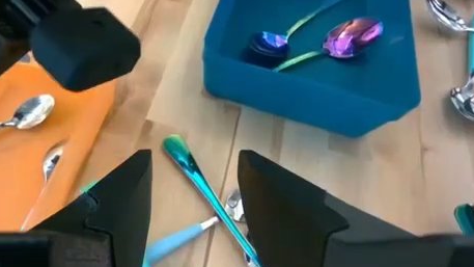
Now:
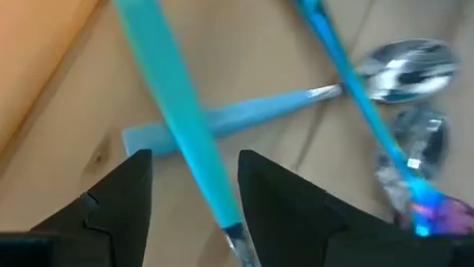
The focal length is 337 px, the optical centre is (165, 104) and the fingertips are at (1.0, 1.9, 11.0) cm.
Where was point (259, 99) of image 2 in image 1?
[173, 234]
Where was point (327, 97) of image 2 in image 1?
[212, 224]
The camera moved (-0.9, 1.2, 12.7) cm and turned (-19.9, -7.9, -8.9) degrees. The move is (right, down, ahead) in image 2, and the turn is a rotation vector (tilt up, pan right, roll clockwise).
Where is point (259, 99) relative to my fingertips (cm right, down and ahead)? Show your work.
Match in image 1: (173, 234)
Lens distortion: small
With the camera's turn undone = (173, 234) rotated by (19.9, 7.9, 8.9) degrees = (208, 115)
Shift in x = 208 − 259 = -51 px
Pixels from centre = 208 − 165 = 43 px
Depth = (focal length × move right − pixels from centre × move ahead) / shift = (337 × (-0.9) − 43 × 12.7) / (-51) = (-303.3 − 546.1) / (-51) = -849.4 / (-51) = 16.7 cm
Right of the camera = (x − centre x) × depth / focal length = (259 − 165) × 16.7 / 337 = 4.7 cm
Down from the camera = (y − centre y) × depth / focal length = (99 − 104) × 16.7 / 337 = -0.2 cm
From the fingertips = (right, down, depth) − fingertips = (4.7, -0.2, 16.7) − (1.0, 1.9, 11.0) = (3.7, -2.1, 5.7) cm
If I closed now, would that point be between the fingertips? no
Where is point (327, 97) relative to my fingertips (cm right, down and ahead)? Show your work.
Match in image 1: (212, 224)
Lens distortion: small
With the camera's turn undone = (212, 224) rotated by (19.9, 7.9, 8.9) degrees = (247, 113)
Shift in x = 247 − 327 = -80 px
Pixels from centre = 247 − 165 = 82 px
Depth = (focal length × move right − pixels from centre × move ahead) / shift = (337 × (-0.9) − 82 × 12.7) / (-80) = (-303.3 − 1041.4) / (-80) = -1344.7 / (-80) = 16.8 cm
Right of the camera = (x − centre x) × depth / focal length = (327 − 165) × 16.8 / 337 = 8.1 cm
Down from the camera = (y − centre y) × depth / focal length = (97 − 104) × 16.8 / 337 = -0.3 cm
From the fingertips = (right, down, depth) − fingertips = (8.1, -0.3, 16.8) − (1.0, 1.9, 11.0) = (7.1, -2.2, 5.8) cm
If I closed now, would that point be between the fingertips? no
